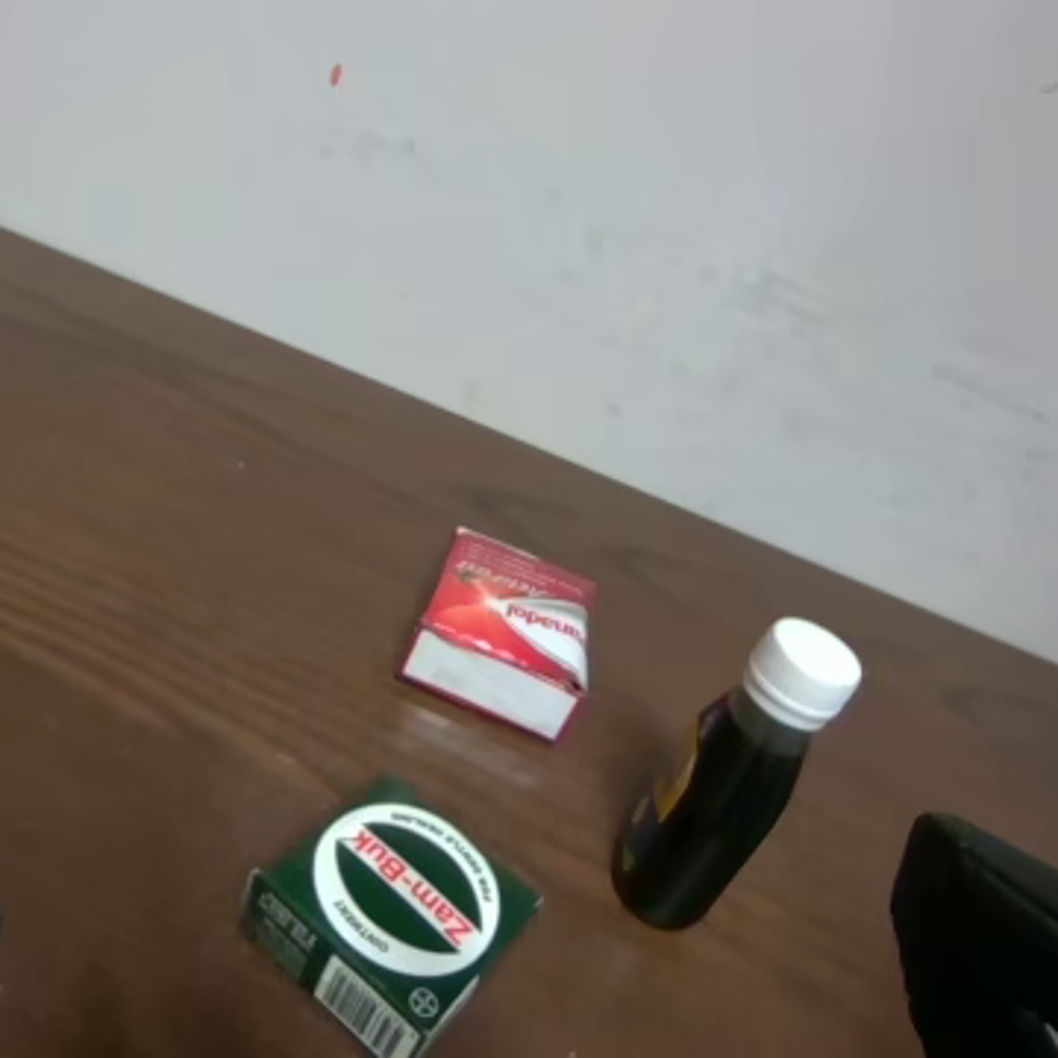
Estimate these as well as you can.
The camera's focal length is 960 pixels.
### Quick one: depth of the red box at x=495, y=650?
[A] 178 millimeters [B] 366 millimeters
[B]

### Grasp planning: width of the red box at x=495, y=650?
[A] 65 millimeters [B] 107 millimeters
[A]

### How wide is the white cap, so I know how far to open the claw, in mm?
29 millimeters

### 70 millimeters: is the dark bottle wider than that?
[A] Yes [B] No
[B]

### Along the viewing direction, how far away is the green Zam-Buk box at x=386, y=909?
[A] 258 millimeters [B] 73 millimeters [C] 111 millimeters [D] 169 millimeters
[A]

